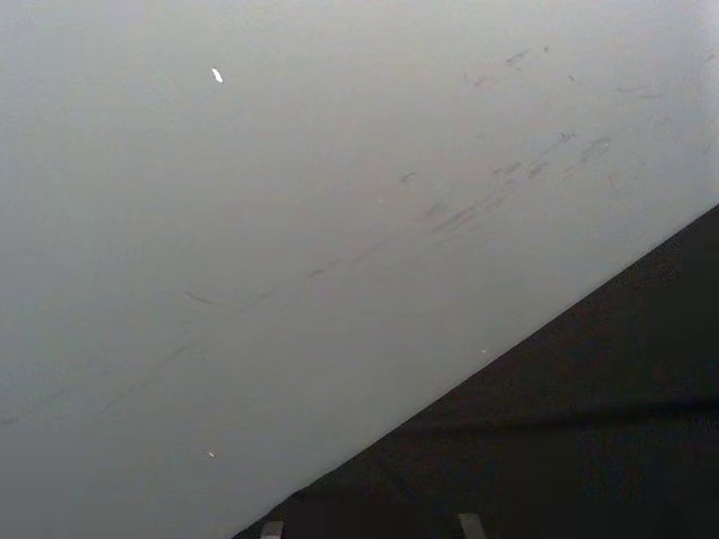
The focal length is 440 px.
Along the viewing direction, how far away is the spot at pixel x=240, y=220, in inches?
14 inches
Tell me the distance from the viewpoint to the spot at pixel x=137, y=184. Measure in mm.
322 millimetres
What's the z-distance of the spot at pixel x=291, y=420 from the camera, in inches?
15 inches
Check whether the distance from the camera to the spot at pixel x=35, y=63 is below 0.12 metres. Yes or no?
No
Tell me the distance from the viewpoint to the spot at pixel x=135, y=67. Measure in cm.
31 centimetres
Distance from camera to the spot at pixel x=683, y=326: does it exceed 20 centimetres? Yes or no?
Yes
